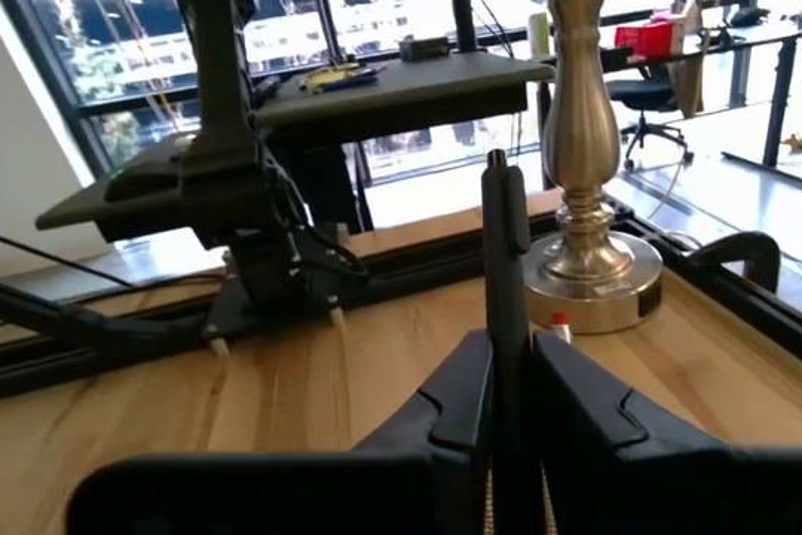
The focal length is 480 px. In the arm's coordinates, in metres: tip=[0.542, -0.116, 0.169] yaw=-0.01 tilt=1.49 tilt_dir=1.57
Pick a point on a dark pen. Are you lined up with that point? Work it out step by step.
Dark pen: pixel (504, 253)
Spot straight below the gripper: (515, 350)
Error right in the picture ≈ 0.001 m
Error up in the picture ≈ 0.013 m
Picture right, in the arm's axes = (cos(yaw), sin(yaw)) = (cos(-0.01), sin(-0.01)) = (1.000, -0.010)
Picture up, in the arm's axes = (-sin(yaw), cos(yaw)) = (0.010, 1.000)
Move = error right × picture right + error up × picture up = 0.001 × (1.000, -0.010) + 0.013 × (0.010, 1.000) = (0.001, 0.013) m
Goal = tip + move = (0.542, -0.116) + (0.001, 0.013) = (0.543, -0.103) m
Length of the move = √(0.001² + 0.013²) = 0.013 m
Lined up (within 0.02 m)? 0.013 < 0.02, so yes
